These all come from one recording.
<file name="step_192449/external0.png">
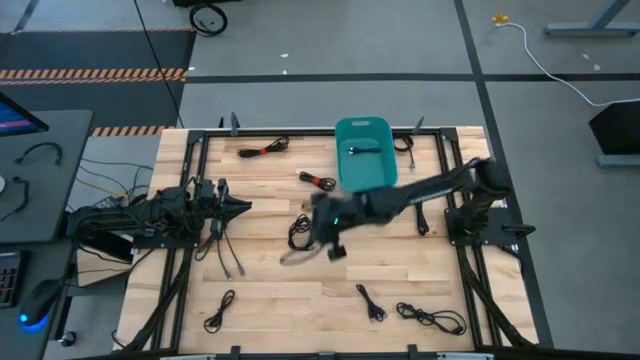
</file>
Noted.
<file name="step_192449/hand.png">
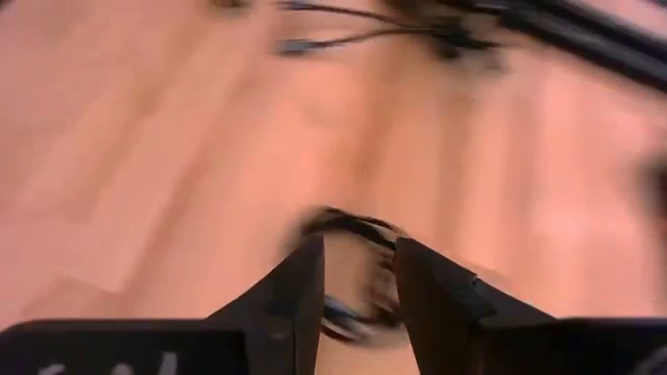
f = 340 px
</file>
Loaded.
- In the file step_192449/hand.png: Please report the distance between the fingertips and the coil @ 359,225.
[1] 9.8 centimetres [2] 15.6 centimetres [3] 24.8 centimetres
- 2
